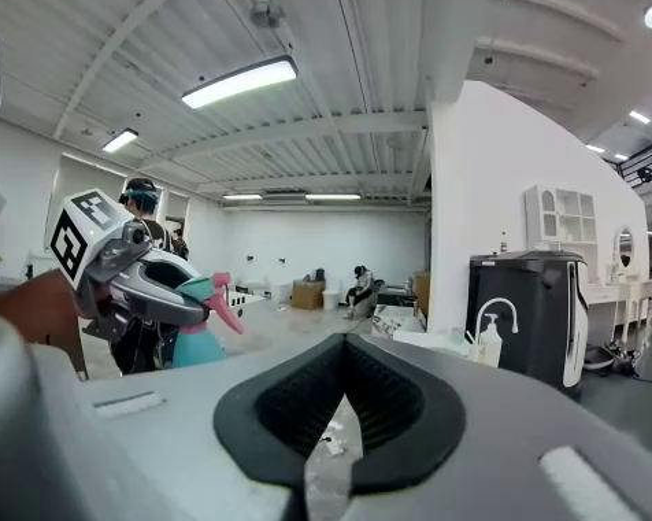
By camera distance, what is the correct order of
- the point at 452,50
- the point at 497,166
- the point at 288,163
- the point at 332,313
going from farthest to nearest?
the point at 332,313 > the point at 288,163 > the point at 497,166 > the point at 452,50

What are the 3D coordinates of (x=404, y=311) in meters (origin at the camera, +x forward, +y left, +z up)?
(2.103, -0.823, -0.561)

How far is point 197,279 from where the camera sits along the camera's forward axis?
0.670ft

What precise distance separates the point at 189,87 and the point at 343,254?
14.864 ft

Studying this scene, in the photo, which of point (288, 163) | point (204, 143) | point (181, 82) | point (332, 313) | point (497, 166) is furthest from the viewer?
point (332, 313)

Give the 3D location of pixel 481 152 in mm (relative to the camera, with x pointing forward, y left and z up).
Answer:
(1972, -1965, 1321)

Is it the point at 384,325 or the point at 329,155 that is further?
the point at 329,155

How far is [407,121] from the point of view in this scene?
6.028 feet

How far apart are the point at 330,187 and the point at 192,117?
9.836 feet

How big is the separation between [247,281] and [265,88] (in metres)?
4.84

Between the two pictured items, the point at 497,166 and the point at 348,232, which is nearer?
the point at 497,166

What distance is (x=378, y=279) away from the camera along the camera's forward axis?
509.3cm

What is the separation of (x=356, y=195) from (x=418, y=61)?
2.96 meters

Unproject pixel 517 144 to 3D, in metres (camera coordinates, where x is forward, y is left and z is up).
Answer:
(1.816, -2.540, 1.474)

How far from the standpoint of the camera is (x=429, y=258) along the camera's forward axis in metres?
3.15

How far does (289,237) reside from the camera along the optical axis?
5.70 metres

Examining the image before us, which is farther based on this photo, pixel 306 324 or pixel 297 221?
pixel 297 221

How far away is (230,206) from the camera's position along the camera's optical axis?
5868 mm

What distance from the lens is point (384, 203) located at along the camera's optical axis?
15.928 ft

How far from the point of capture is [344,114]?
2064mm

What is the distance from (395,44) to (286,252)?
16.946 ft

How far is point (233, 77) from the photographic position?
3.887ft

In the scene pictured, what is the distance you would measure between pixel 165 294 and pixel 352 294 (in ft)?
14.70
